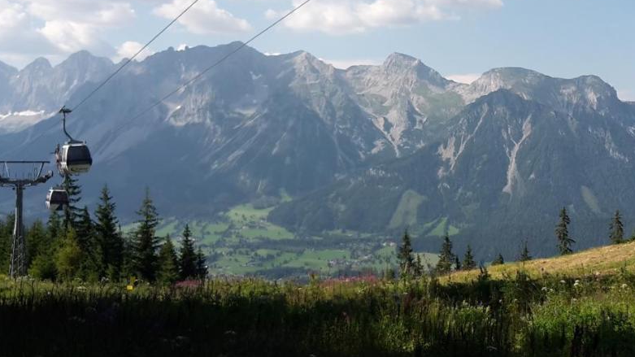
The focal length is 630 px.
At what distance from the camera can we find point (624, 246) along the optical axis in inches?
1151

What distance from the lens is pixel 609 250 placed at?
29.7m

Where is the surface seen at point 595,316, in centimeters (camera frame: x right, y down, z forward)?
(441, 220, 962)

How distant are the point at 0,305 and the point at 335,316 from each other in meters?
4.50

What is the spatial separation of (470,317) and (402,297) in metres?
1.47

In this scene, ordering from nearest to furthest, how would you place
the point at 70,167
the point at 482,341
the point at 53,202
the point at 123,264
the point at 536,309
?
the point at 482,341 → the point at 536,309 → the point at 70,167 → the point at 53,202 → the point at 123,264

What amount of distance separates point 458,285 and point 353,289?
90.2 inches

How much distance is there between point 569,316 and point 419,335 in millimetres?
2738

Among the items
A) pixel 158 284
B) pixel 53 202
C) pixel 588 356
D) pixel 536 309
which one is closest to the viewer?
pixel 588 356

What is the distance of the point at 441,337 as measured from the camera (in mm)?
8394

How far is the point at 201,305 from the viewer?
10.1 meters

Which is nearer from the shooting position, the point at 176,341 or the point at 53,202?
the point at 176,341

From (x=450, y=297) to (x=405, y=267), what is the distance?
11.6ft

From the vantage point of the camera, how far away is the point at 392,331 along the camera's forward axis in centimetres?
869

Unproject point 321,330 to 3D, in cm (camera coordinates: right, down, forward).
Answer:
(8, 206, 873)

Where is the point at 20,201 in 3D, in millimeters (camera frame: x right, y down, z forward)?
(-17394, 1256, 39923)

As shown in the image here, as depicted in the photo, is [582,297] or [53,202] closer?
[582,297]

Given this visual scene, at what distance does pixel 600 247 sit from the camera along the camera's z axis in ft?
110

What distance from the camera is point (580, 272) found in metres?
17.5

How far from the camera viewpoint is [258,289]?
1290cm

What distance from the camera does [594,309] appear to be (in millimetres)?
10297

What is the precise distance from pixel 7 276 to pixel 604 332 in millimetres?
15002

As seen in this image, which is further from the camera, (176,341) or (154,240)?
(154,240)
